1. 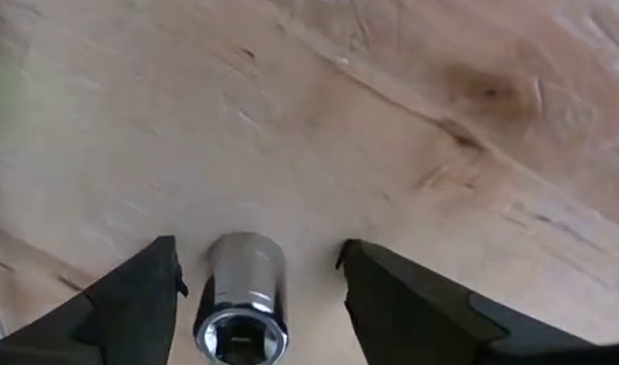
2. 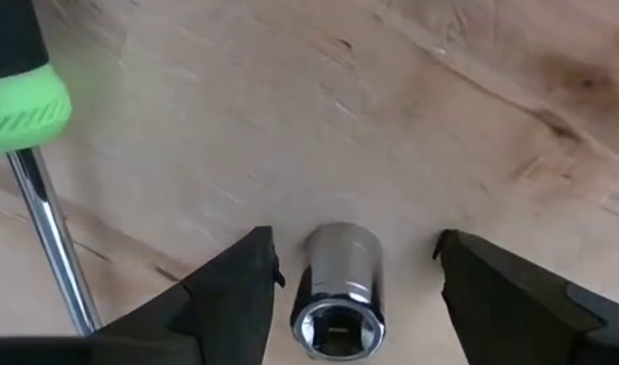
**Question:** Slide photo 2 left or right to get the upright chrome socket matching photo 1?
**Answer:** left

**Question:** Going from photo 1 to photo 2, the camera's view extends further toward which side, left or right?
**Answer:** left

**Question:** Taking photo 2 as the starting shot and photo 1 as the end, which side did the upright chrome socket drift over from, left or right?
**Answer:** right

